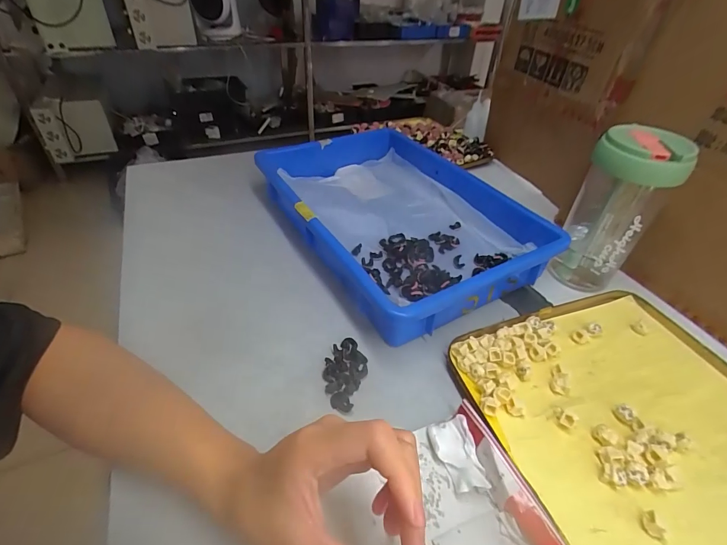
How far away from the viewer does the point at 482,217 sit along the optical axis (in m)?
0.509

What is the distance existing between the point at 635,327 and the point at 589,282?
0.074m

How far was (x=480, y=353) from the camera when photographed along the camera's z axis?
35.1 cm

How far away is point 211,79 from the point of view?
2062 mm

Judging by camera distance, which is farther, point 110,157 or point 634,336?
point 110,157

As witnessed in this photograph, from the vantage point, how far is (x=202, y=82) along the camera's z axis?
2078 mm

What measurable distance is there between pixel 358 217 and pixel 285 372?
238mm

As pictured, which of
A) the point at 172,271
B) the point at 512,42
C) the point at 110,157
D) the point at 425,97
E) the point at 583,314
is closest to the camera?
the point at 583,314

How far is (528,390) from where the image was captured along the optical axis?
1.104ft

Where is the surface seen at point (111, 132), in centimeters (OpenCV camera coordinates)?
(-124.8, -69.0, 185.1)

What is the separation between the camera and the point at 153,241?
479 millimetres

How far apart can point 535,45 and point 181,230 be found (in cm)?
56.5

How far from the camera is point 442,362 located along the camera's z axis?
0.357 metres

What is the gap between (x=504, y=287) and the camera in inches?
16.16

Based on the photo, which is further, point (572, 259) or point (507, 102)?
point (507, 102)

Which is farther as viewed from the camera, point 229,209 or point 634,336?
point 229,209

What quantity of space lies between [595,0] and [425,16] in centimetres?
218.8

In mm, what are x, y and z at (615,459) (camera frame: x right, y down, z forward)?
(189, 140, 280)

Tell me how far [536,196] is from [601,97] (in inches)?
7.16

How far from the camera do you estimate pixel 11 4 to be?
4.816 feet

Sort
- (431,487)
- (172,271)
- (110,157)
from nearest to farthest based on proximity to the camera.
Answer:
(431,487) < (172,271) < (110,157)

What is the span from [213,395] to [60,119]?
6.677ft

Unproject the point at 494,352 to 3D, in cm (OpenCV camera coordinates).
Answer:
(12.3, 7.5, 35.1)
